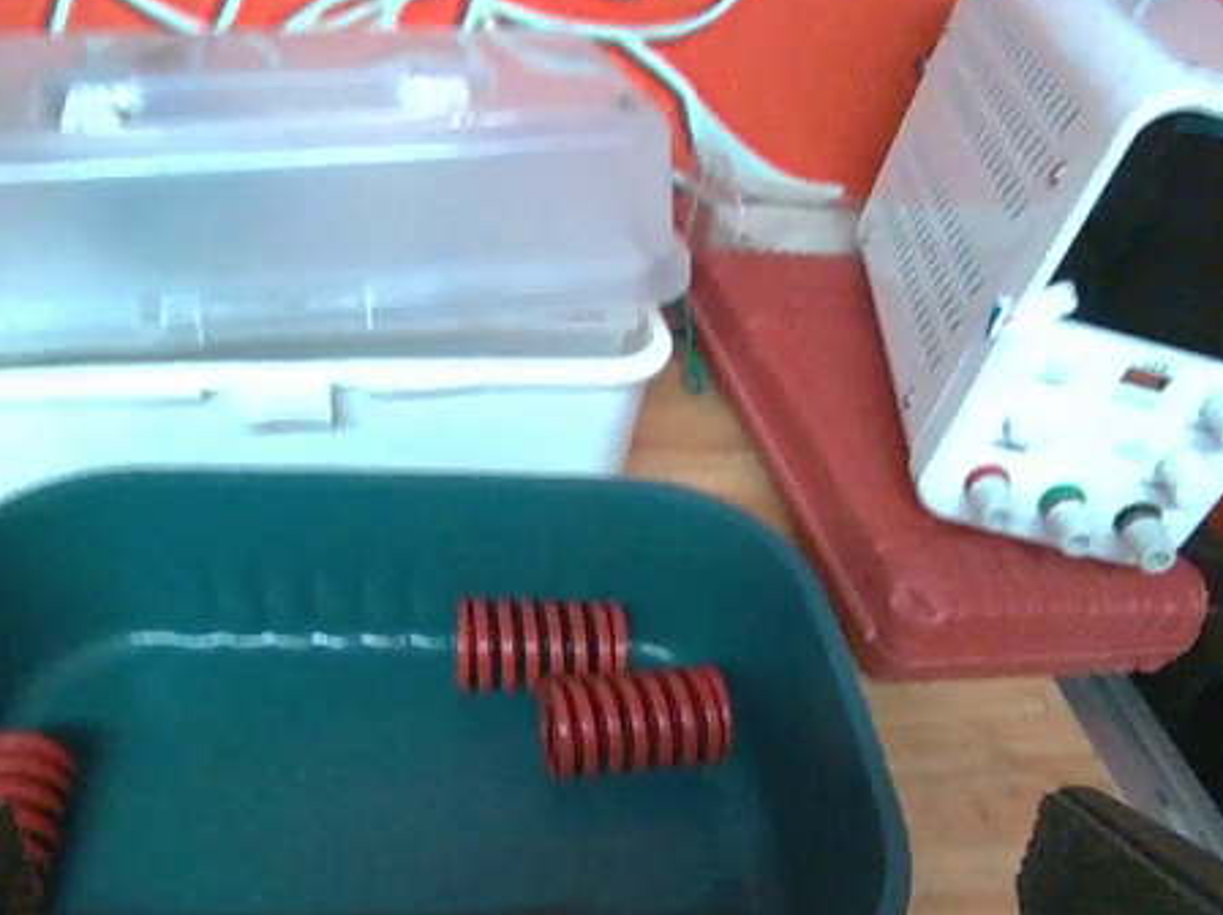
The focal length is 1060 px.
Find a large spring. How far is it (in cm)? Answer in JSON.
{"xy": [660, 714], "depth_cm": 30.5}
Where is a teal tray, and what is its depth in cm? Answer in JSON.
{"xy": [230, 638], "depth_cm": 34.3}
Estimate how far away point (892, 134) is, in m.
0.513
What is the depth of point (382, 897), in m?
0.284
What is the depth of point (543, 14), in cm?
46.5
